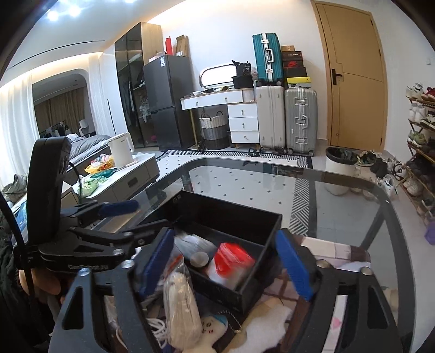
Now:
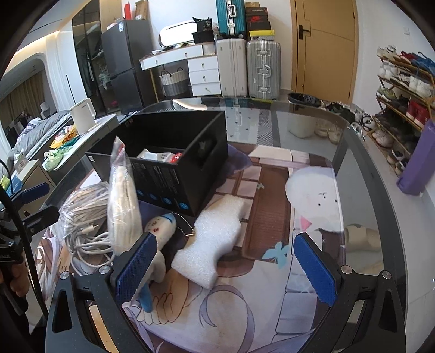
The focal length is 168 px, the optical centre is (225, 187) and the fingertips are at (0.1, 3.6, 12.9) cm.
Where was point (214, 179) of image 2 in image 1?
[263, 279]
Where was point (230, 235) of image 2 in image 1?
[276, 339]
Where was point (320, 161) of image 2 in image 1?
[360, 255]
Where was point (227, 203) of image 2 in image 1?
[276, 311]
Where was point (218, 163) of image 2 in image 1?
[269, 263]
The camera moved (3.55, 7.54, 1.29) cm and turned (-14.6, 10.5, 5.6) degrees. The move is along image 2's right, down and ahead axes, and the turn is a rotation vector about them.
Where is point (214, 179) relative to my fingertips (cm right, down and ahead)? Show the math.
Same point in image 1: (263, 279)
Lens distortion: too large to triangulate
Depth by eye ≈ 21.2 cm
Right of the camera = (x − centre x) × depth / focal length = (214 − 225) × 21.2 / 168 = -1.4 cm
Down from the camera = (y − centre y) × depth / focal length = (179 − 187) × 21.2 / 168 = -1.0 cm
From the fingertips = (right, down, depth) − fingertips = (-1.4, -1.0, 21.2) − (0.1, 3.6, 12.9) = (-1.5, -4.6, 8.3) cm
Between the fingers? no
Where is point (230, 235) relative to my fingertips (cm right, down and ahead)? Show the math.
Same point in image 1: (276, 339)
Lens distortion: too large to triangulate
Depth by eye ≈ 13.9 cm
Right of the camera = (x − centre x) × depth / focal length = (230 − 225) × 13.9 / 168 = 0.4 cm
Down from the camera = (y − centre y) × depth / focal length = (235 − 187) × 13.9 / 168 = 4.0 cm
From the fingertips = (right, down, depth) − fingertips = (0.4, 4.0, 13.9) − (0.1, 3.6, 12.9) = (0.3, 0.4, 1.0) cm
Between the fingers? maybe
